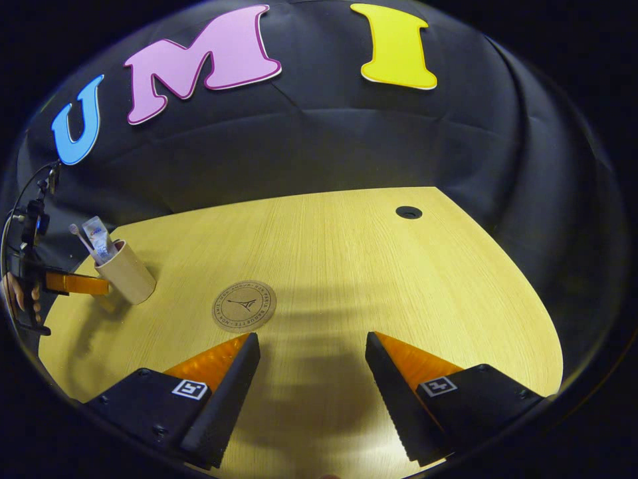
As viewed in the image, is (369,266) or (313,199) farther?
(313,199)

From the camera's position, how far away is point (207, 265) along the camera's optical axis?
0.335 meters

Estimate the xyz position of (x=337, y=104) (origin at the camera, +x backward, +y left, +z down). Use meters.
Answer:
(-0.345, -0.044, -0.304)

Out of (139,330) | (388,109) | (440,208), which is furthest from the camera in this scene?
(440,208)

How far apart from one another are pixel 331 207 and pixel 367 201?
0.083 meters

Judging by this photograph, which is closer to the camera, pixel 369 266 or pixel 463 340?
pixel 463 340

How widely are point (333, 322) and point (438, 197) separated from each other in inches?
16.34

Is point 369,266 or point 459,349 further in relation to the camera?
point 369,266

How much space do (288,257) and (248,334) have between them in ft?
0.668

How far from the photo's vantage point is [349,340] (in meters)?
0.203

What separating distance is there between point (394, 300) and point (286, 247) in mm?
200

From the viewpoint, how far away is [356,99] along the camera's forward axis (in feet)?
1.102

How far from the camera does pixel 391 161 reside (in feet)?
1.468

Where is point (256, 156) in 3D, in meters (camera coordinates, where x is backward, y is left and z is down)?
(-0.425, 0.134, -0.209)

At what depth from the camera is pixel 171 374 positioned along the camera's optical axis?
70 mm

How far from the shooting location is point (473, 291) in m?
0.226

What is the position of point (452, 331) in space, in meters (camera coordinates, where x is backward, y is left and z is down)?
(-0.186, -0.154, 0.116)

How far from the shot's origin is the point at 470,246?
0.300 m

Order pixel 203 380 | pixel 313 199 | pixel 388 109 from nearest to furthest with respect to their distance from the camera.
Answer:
pixel 203 380 < pixel 388 109 < pixel 313 199

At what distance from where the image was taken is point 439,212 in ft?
1.302

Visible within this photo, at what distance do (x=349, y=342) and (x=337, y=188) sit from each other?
0.407 meters

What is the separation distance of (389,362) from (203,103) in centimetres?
52.0

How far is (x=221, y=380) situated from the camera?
0.250 feet
